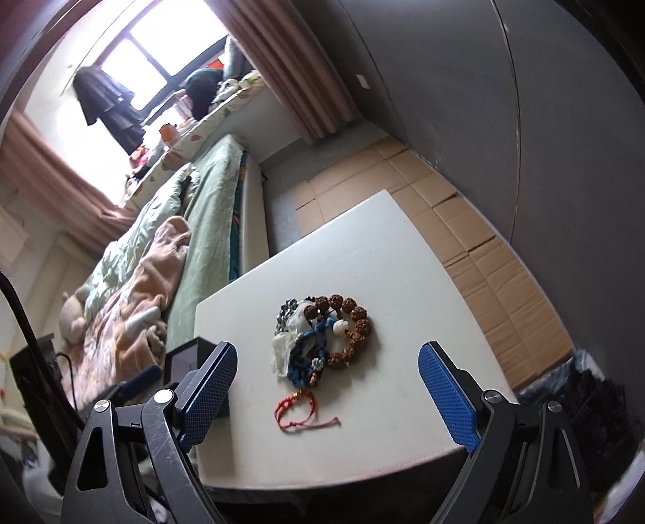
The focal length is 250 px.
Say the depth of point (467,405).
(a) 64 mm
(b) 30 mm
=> a
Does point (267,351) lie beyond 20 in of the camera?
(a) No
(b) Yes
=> a
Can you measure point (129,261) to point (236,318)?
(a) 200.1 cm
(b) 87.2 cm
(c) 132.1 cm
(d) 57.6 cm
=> b
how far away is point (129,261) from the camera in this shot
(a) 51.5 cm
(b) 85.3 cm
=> b
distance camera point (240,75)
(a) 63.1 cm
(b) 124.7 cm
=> b
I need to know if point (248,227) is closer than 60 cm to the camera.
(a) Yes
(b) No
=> b
